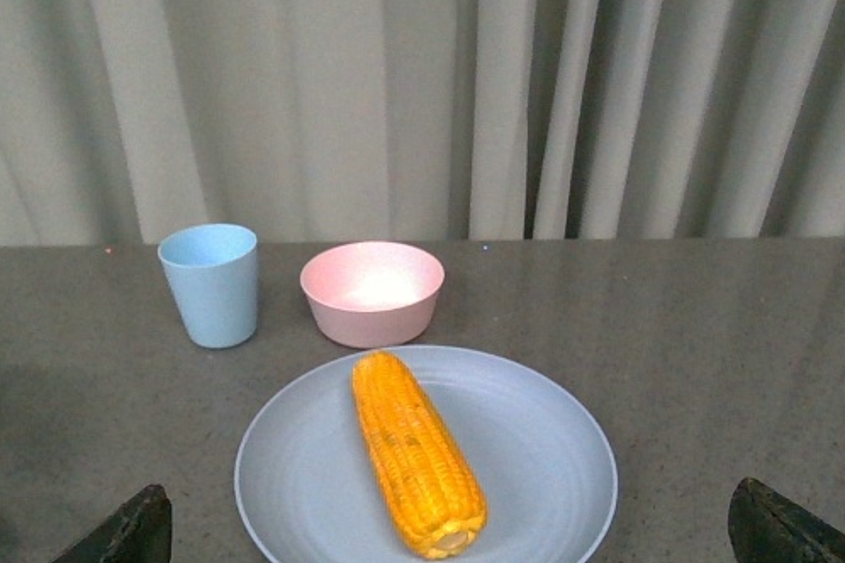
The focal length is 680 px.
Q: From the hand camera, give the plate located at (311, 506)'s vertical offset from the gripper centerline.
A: Measured in the wrist cam image, the plate located at (311, 506)'s vertical distance from the end effector's aim line is 21.1 centimeters down.
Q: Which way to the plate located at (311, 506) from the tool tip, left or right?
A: To bring the tool in line with the plate located at (311, 506), nudge it left.
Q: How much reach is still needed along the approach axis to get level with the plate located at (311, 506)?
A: In the pointing direction, the distance still to close between the jaws and the plate located at (311, 506) is 22.3 centimeters.
